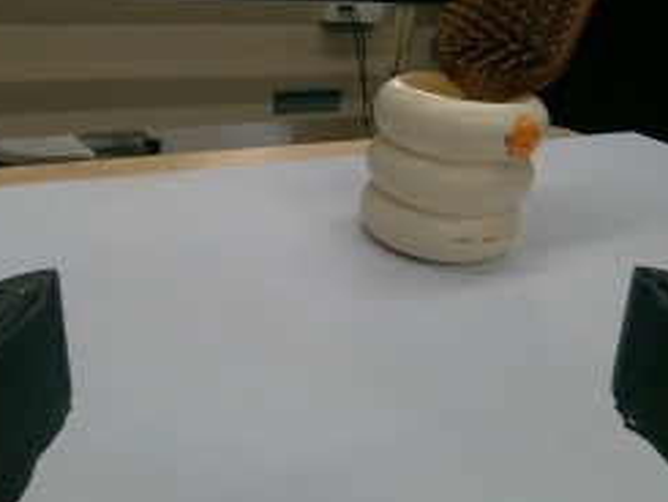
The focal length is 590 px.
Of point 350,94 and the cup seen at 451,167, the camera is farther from point 350,94.
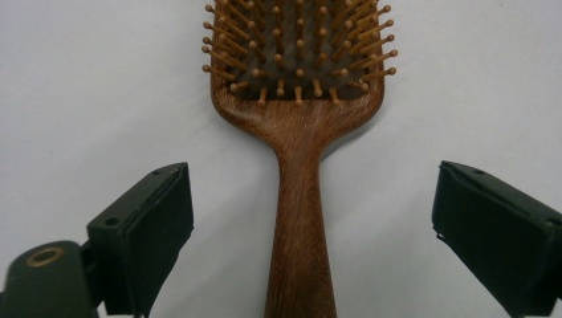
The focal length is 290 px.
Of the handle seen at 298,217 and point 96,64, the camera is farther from point 96,64.
